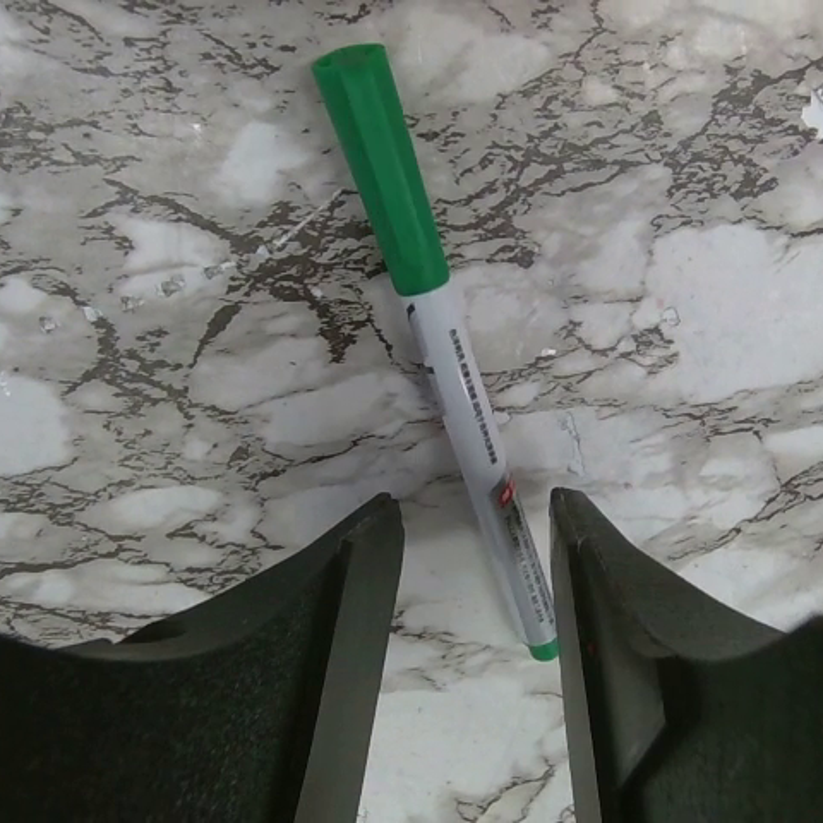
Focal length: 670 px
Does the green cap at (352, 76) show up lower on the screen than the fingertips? No.
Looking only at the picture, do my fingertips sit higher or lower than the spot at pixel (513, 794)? Higher.
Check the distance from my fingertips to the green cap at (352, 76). 87 mm.
